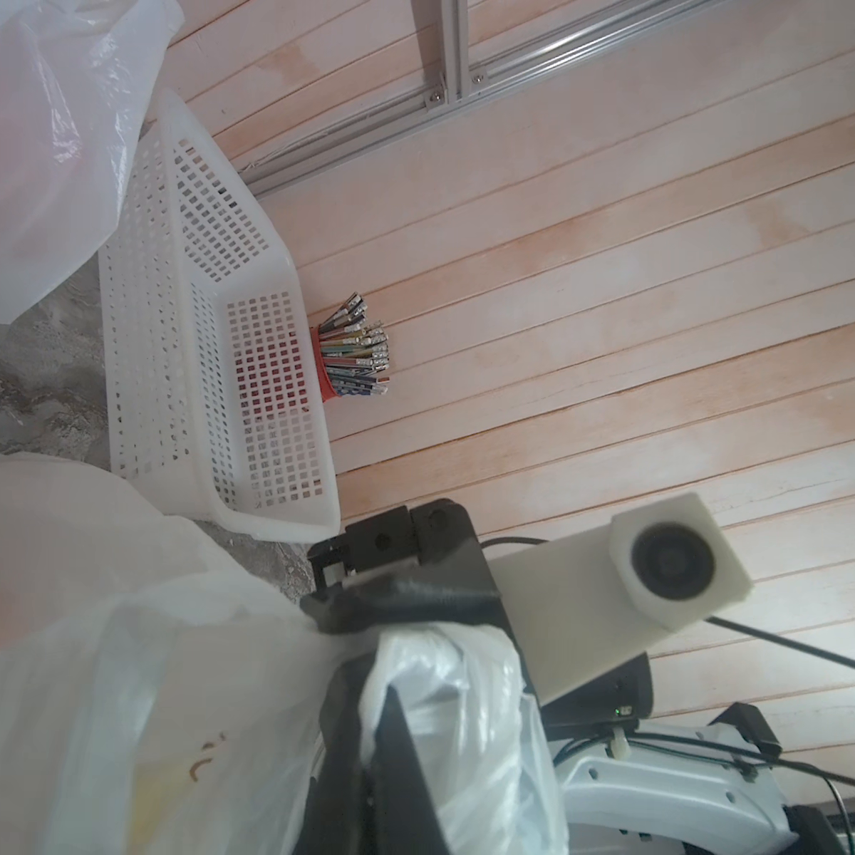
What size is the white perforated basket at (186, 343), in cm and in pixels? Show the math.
Real span ≈ 31.9 cm
Edge pixels: (160, 110), (233, 530)
Span in pixels = √((233 - 160)² + (530 - 110)²) = 426 px
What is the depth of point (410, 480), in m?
0.715
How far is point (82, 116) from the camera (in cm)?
22.1
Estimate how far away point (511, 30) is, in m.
0.613
